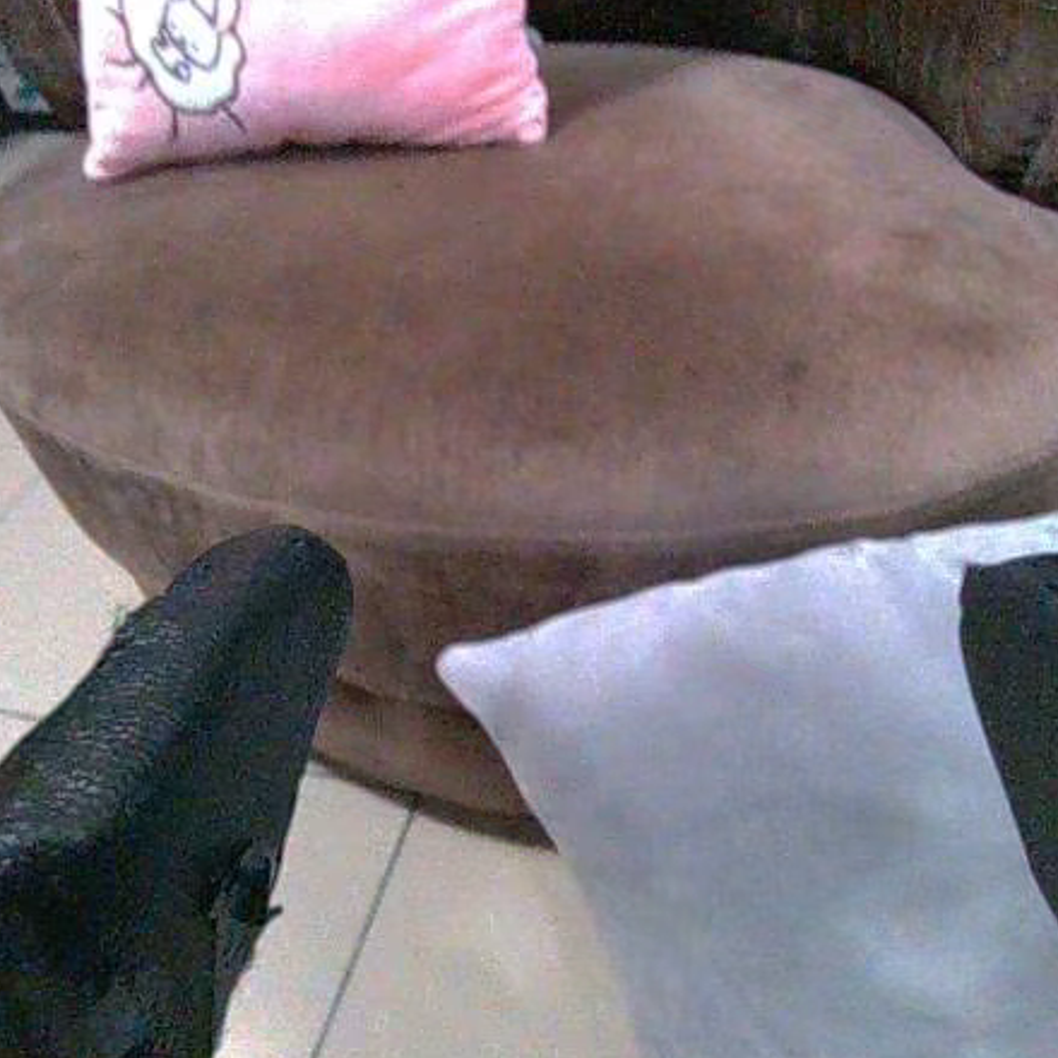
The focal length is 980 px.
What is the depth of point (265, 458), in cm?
44.3
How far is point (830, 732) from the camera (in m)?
0.355
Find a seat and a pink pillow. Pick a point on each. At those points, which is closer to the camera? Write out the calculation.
Seat: at (785, 306), depth ~ 44.2 cm
Pink pillow: at (229, 42), depth ~ 51.7 cm
Compare the depths: 44.2 < 51.7
Closer to the camera: seat
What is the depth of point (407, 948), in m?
0.625
